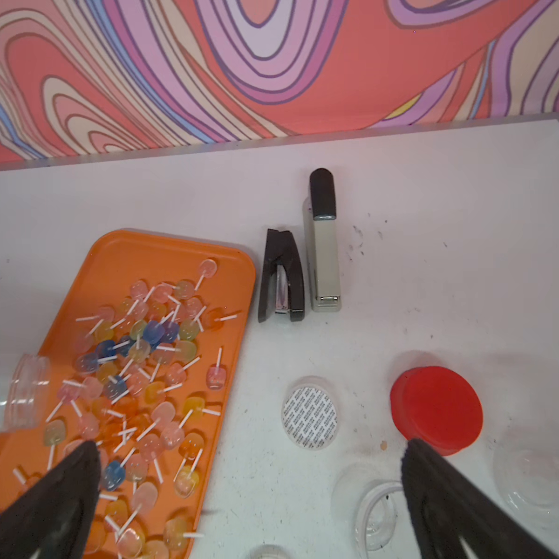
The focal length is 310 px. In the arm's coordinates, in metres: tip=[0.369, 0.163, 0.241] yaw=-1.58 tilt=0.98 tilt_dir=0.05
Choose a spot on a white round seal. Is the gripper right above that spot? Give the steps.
White round seal: pixel (309, 411)
Where the gripper would land: (276, 465)
Offset right in the image ≈ 0.033 m
Offset up in the image ≈ 0.043 m
Image right, in the arm's axes = (cos(yaw), sin(yaw)) = (cos(-1.58), sin(-1.58)) = (-0.009, -1.000)
Image up, in the arm's axes = (-sin(yaw), cos(yaw)) = (1.000, -0.009)
Move = offset right · image right + offset up · image up = 0.033 · (-0.009, -1.000) + 0.043 · (1.000, -0.009) = (0.043, -0.033) m
Goal = tip + move = (0.369, 0.163) + (0.043, -0.033) = (0.412, 0.130) m
Length of the move = √(0.043² + (-0.033)²) = 0.054 m
Lined up (within 0.02 m)? 0.054 ≥ 0.02, so no
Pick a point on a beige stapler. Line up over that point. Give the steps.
Beige stapler: pixel (322, 252)
Where the gripper would land: (276, 465)
Offset right in the image ≈ 0.054 m
Offset up in the image ≈ 0.188 m
Image right, in the arm's axes = (cos(yaw), sin(yaw)) = (cos(-1.58), sin(-1.58)) = (-0.009, -1.000)
Image up, in the arm's axes = (-sin(yaw), cos(yaw)) = (1.000, -0.009)
Move = offset right · image right + offset up · image up = 0.054 · (-0.009, -1.000) + 0.188 · (1.000, -0.009) = (0.188, -0.056) m
Goal = tip + move = (0.369, 0.163) + (0.188, -0.056) = (0.557, 0.107) m
Length of the move = √(0.188² + (-0.056)²) = 0.196 m
Lined up before the move (within 0.02 m)? 0.196 ≥ 0.02, so no
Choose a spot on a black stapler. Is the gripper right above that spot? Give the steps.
Black stapler: pixel (281, 276)
Where the gripper would land: (276, 465)
Offset right in the image ≈ 0.009 m
Offset up in the image ≈ 0.173 m
Image right, in the arm's axes = (cos(yaw), sin(yaw)) = (cos(-1.58), sin(-1.58)) = (-0.009, -1.000)
Image up, in the arm's axes = (-sin(yaw), cos(yaw)) = (1.000, -0.009)
Move = offset right · image right + offset up · image up = 0.009 · (-0.009, -1.000) + 0.173 · (1.000, -0.009) = (0.173, -0.011) m
Goal = tip + move = (0.369, 0.163) + (0.173, -0.011) = (0.542, 0.152) m
Length of the move = √(0.173² + (-0.011)²) = 0.173 m
Lined up (within 0.02 m)? 0.173 ≥ 0.02, so no
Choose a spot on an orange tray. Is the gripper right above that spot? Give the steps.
Orange tray: pixel (132, 252)
Where the gripper would land: (276, 465)
Offset right in the image ≈ -0.183 m
Offset up in the image ≈ 0.226 m
Image right, in the arm's axes = (cos(yaw), sin(yaw)) = (cos(-1.58), sin(-1.58)) = (-0.009, -1.000)
Image up, in the arm's axes = (-sin(yaw), cos(yaw)) = (1.000, -0.009)
Move = offset right · image right + offset up · image up = -0.183 · (-0.009, -1.000) + 0.226 · (1.000, -0.009) = (0.228, 0.181) m
Goal = tip + move = (0.369, 0.163) + (0.228, 0.181) = (0.597, 0.344) m
Length of the move = √(0.228² + 0.181²) = 0.291 m
Lined up (within 0.02 m)? 0.291 ≥ 0.02, so no
